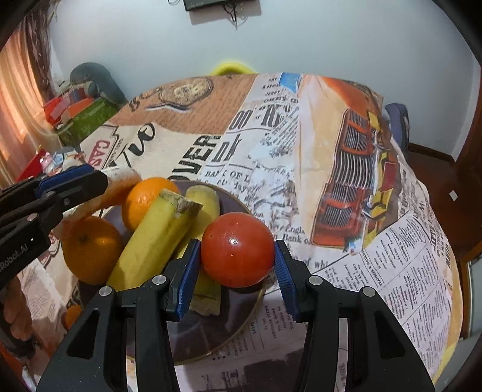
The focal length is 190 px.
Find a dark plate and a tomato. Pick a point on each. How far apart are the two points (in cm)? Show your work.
Dark plate: pixel (198, 335), depth ≈ 11.0 cm
Tomato: pixel (236, 244), depth ≈ 10.2 cm
Offset across the image ≈ 8.1 cm
Depth offset = 11.0 − 10.2 = 0.8 cm
Straight-line distance = √(offset across the image² + depth offset²) = √(8.1² + 0.8²) = 8.1 cm
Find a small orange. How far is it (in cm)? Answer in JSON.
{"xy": [141, 196], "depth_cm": 14.5}
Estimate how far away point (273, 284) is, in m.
0.136
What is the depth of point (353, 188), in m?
0.179
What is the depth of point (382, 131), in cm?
24.2
